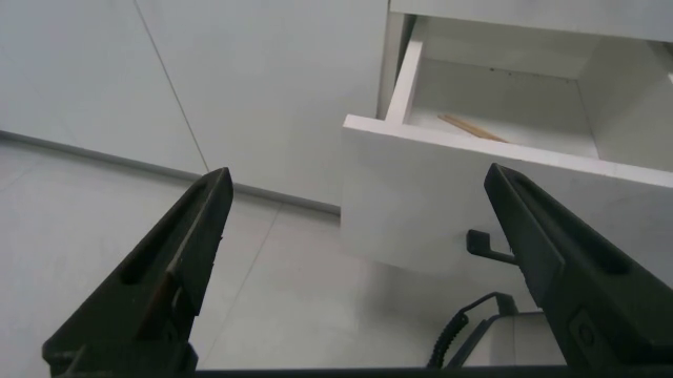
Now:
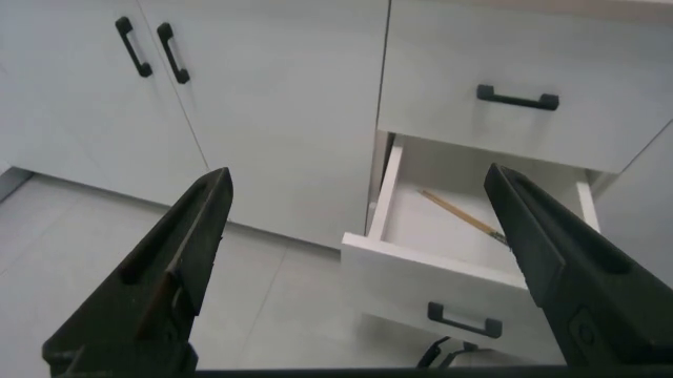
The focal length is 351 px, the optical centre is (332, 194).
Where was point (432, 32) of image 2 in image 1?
out of view
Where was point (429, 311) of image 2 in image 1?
[469, 242]
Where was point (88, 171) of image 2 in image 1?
[41, 118]
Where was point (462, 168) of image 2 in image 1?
[491, 93]
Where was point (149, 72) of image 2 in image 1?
out of view
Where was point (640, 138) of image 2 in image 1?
out of view
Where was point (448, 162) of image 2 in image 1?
[474, 87]
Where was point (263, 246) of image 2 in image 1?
[250, 209]
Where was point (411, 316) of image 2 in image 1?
[439, 258]
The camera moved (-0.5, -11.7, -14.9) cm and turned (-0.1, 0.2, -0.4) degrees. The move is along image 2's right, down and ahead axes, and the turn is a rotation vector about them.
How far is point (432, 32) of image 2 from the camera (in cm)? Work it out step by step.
Same point in image 1: out of view, so can't triangulate
Estimated depth: about 43.5 cm
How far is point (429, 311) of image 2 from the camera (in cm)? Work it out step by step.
Same point in image 1: (469, 242)
Lens distortion: small
Corrected for the turn = (469, 242) rotated by (0.1, -0.2, 0.4) degrees = (467, 242)
Shift in y = 242 - 311 = -69 px
Pixels from centre = 242 - 194 = 48 px
Depth = (focal length * move down - pixels from centre * move ahead) / shift = (351 * (-11.7) - 48 * (-14.9)) / (-69) = (-4106.7 - (-715.2)) / (-69) = -3391.5 / (-69) = 49.2 cm
